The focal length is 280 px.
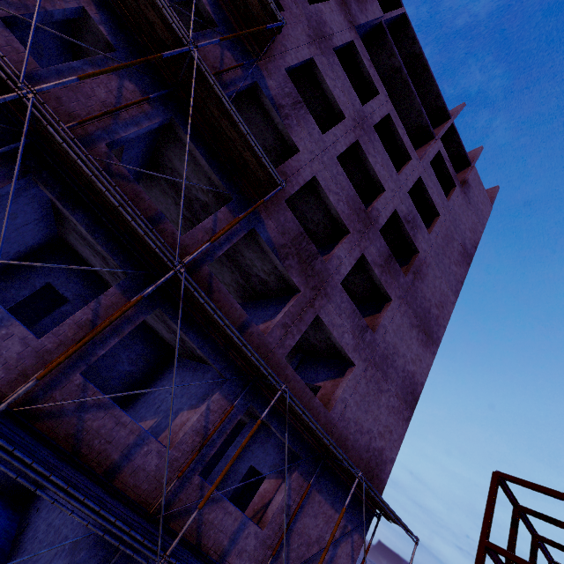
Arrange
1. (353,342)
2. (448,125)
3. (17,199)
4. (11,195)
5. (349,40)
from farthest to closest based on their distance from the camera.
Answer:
(448,125) → (349,40) → (353,342) → (17,199) → (11,195)

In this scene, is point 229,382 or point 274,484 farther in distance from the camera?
point 274,484

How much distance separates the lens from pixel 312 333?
12977mm

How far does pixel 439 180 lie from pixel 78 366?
23.5 metres

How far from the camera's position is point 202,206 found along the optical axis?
1152 cm

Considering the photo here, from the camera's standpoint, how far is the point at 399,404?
12867 millimetres

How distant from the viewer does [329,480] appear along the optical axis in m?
9.97

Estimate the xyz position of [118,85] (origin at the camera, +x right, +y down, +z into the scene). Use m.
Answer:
(-4.41, -5.31, 7.60)

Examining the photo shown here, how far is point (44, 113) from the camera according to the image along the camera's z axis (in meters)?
5.13

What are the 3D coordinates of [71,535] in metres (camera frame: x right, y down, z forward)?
(-5.59, 6.73, 7.50)

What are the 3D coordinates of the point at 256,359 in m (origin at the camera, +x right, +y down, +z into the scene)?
(-0.65, 1.98, 7.25)

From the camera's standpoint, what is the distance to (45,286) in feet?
50.7

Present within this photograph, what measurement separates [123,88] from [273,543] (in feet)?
45.1

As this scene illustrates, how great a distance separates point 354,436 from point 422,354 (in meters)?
6.08

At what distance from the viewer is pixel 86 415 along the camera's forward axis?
6.30 m

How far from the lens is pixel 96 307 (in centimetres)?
666

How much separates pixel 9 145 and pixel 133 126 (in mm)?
2798

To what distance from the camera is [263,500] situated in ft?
31.4

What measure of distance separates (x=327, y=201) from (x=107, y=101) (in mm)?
8131

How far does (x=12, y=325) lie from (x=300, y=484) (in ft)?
29.9

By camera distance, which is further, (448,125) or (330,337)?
(448,125)

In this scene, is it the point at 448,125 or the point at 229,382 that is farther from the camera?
the point at 448,125

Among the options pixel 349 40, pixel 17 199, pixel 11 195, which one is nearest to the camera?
pixel 11 195
